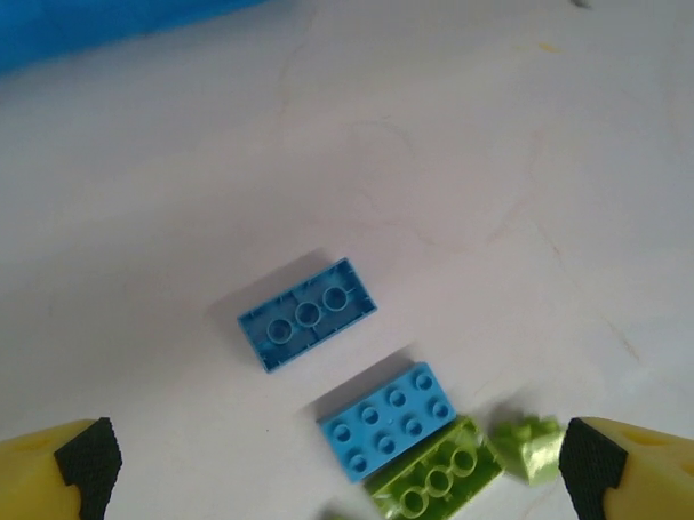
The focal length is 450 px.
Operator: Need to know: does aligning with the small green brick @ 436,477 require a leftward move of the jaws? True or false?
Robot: false
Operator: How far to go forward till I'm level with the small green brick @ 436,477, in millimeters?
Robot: 87 mm forward.
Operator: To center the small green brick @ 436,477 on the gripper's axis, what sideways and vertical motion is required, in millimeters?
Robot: 51 mm right, then 115 mm down.
